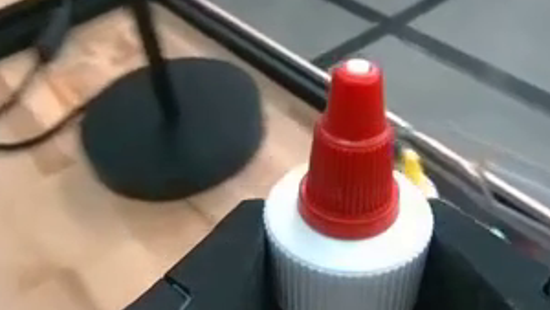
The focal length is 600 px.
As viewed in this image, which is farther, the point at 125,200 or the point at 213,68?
the point at 213,68

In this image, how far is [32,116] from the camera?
0.55 meters

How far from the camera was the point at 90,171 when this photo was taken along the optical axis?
48.9cm

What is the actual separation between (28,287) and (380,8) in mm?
1997

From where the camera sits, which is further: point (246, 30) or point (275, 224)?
point (246, 30)

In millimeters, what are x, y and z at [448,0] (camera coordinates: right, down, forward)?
(655, -581, 2196)

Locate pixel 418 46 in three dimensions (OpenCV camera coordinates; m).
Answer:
(0.494, -0.371, 2.007)

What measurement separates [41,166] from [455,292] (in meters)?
0.47

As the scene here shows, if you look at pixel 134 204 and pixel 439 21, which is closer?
pixel 134 204

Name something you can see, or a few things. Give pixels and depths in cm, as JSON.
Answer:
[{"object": "bottle", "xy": [345, 290], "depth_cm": 8.8}]

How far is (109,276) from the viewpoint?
411mm

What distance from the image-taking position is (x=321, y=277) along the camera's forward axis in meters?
0.09

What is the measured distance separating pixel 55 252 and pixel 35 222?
0.123ft

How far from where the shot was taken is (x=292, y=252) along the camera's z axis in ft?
0.29

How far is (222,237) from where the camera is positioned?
0.09 m

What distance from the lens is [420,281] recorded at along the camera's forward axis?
0.09 meters

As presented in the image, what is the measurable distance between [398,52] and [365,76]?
199.4 cm

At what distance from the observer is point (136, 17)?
1.392ft
